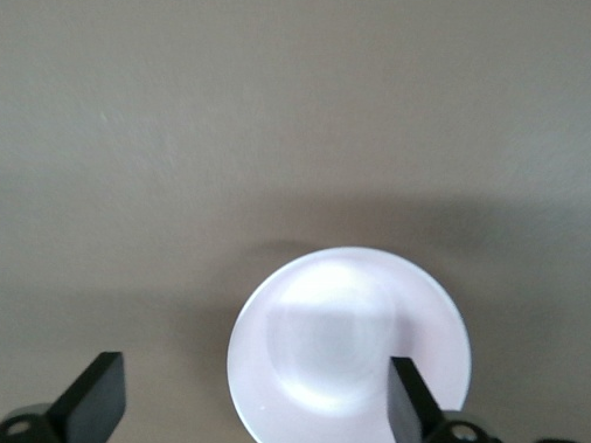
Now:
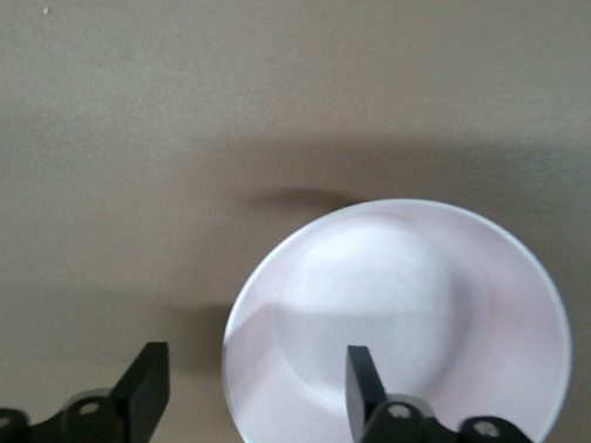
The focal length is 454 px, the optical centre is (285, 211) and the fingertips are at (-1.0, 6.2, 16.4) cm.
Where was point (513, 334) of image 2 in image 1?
[436, 352]
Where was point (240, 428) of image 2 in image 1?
[236, 409]
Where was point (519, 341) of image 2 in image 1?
[440, 357]
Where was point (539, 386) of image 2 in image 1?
[451, 386]
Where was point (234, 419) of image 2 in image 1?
[232, 401]
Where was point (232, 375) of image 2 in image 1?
[232, 371]
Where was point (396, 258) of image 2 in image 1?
[356, 292]
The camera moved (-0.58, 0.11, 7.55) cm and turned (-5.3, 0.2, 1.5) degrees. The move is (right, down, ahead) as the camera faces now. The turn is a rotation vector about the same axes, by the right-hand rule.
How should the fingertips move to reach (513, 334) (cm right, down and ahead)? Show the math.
Match in image 1: (436, 352)
Lens distortion: small
With the camera's turn undone = (436, 352) rotated by (5.3, -0.2, -1.5) degrees = (434, 303)
Parallax in x = 434 - 513 = -79 px
Pixels from centre = 434 - 285 = 149 px
Depth = (focal length × move right - pixels from centre × move ahead) / parallax = (454 × (-0.58) - 149 × 7.55) / (-79) = (-263.32 - 1124.95) / (-79) = -1388.27 / (-79) = 17.6 cm
Right of the camera = (x - centre x) × depth / focal length = (513 - 285) × 17.6 / 454 = 8.8 cm
Down from the camera = (y - centre y) × depth / focal length = (334 - 211) × 17.6 / 454 = 4.8 cm
From the fingertips = (right, down, depth) - fingertips = (8.8, 4.8, 17.6) - (-1.0, 6.2, 16.4) = (9.8, -1.4, 1.2) cm
If I closed now, would that point be between the fingertips? no
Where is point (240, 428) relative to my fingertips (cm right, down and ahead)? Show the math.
Match in image 1: (236, 409)
Lens distortion: small
With the camera's turn undone = (236, 409) rotated by (5.3, -0.2, -1.5) degrees = (241, 362)
Parallax in y = 362 - 428 = -66 px
Pixels from centre = 362 - 211 = 151 px
Depth = (focal length × move down - pixels from centre × move ahead) / parallax = (454 × 0.11 - 151 × 7.55) / (-66) = (49.94 - 1140.05) / (-66) = -1090.11 / (-66) = 16.5 cm
Right of the camera = (x - centre x) × depth / focal length = (240 - 285) × 16.5 / 454 = -1.6 cm
Down from the camera = (y - centre y) × depth / focal length = (428 - 211) × 16.5 / 454 = 7.9 cm
From the fingertips = (right, down, depth) - fingertips = (-1.6, 7.9, 16.5) - (-1.0, 6.2, 16.4) = (-0.6, 1.7, 0.1) cm
If I closed now, would that point be between the fingertips? maybe
